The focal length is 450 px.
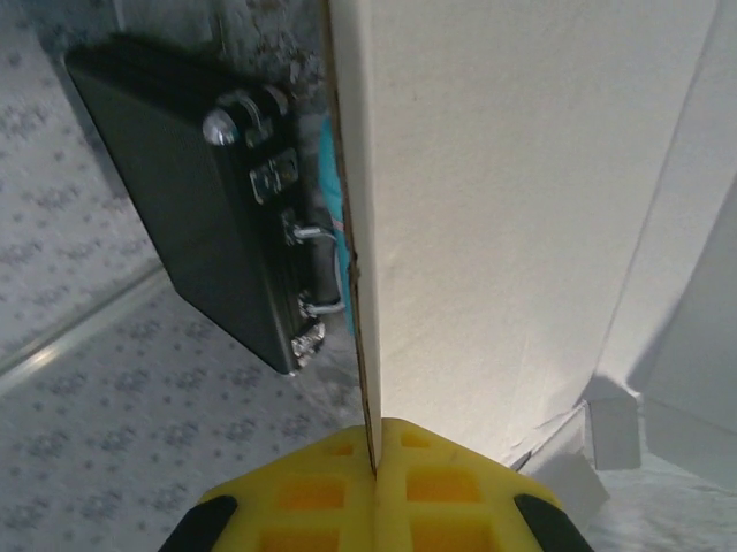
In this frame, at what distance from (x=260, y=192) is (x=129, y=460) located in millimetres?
545

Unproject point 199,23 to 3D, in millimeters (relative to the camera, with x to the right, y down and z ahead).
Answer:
(-123, -183, 322)

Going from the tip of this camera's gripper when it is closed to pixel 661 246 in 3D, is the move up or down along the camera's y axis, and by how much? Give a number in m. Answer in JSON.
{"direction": "up", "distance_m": 0.048}

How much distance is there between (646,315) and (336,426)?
0.559 meters

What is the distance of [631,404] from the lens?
24.9 cm

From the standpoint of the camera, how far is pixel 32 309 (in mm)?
625

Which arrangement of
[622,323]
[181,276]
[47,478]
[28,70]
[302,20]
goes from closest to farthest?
[622,323]
[302,20]
[28,70]
[181,276]
[47,478]

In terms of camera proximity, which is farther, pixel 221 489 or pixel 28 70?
pixel 28 70

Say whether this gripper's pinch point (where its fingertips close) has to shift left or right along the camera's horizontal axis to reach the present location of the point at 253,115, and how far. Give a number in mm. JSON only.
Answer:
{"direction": "left", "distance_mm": 74}

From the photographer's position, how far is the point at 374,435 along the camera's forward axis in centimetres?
8.2

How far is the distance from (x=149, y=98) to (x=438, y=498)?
0.320m

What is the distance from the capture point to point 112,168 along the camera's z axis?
1.830 feet

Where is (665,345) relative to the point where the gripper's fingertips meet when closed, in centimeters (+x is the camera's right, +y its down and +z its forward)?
(14.9, 0.0, 13.3)

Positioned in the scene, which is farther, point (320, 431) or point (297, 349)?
point (320, 431)

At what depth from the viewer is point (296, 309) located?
417 millimetres

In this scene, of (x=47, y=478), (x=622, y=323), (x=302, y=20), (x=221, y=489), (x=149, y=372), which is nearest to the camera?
(x=221, y=489)

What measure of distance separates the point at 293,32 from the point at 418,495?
27.6 centimetres

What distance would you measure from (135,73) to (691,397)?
0.403 m

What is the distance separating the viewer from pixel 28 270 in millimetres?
567

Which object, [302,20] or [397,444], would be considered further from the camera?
[302,20]

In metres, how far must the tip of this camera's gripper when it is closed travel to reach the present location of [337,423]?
0.623

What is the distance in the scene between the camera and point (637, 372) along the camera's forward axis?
0.773 feet

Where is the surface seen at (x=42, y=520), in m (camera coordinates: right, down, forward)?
(-0.436, 0.324, 0.592)

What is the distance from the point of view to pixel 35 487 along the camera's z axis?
60.7 cm

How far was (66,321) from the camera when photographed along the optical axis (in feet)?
2.270

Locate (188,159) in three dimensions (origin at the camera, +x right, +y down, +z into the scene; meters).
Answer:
(-0.126, -0.081, 0.310)

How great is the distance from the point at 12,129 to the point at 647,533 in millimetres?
656
